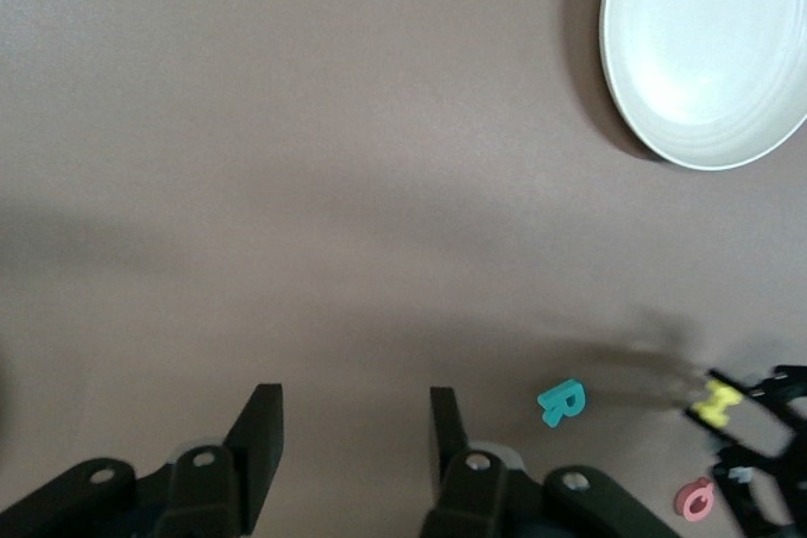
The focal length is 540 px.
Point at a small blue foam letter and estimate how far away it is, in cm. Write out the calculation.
Position in the image: (561, 401)
Edge pixels: (544, 412), (584, 392)
Size in the image = sqrt((584 - 544)**2 + (412 - 392)**2) = 45 px
True size ~ 3.4 cm
Distance = focal length * true size / size in the image = 540 * 3.4 / 45 = 40.8 cm
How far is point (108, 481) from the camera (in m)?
0.11
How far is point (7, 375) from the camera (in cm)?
29.5
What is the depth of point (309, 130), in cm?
31.4
